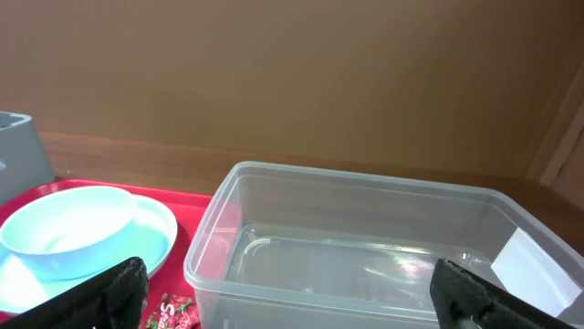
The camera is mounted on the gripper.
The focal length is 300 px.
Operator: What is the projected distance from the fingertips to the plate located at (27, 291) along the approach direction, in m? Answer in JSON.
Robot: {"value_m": 0.130}
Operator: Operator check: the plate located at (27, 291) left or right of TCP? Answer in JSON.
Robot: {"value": "left"}
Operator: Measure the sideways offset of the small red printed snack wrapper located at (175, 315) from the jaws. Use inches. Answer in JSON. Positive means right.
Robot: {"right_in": -4.0}
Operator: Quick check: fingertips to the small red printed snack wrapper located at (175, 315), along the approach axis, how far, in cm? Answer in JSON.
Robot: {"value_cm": 10.9}
